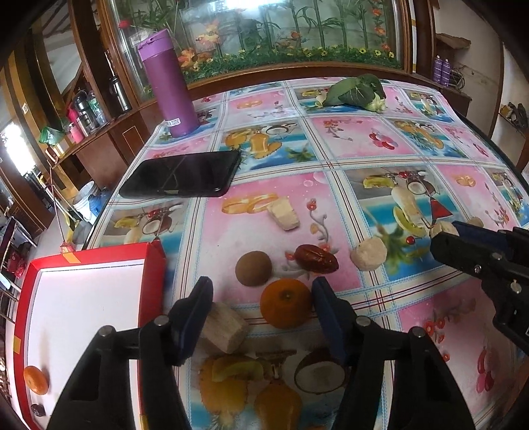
If a horizontal line swept down the image from its top edge, which would it touch first, the brown round fruit at column 254, row 266 or the purple flask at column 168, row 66? the purple flask
In the camera's image, would moving the black phone straight to the right head it toward the dark date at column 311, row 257? yes
To slide the purple flask to the horizontal centre of the photo, which way should it move, left or right? right
Facing the camera, which way do I nudge the dark date so it gets nearer the purple flask, my right or left? right
Consider two claims. First: the brown round fruit at column 254, row 266 is farther from the lens than the purple flask. Second: the purple flask is farther from the lens than the brown round fruit at column 254, row 266. Which one is correct, the first claim or the second claim? the second claim
For an observer way out past the black phone and the brown round fruit at column 254, row 266, facing the camera, which would be the foreground object, the black phone or the brown round fruit at column 254, row 266? the black phone
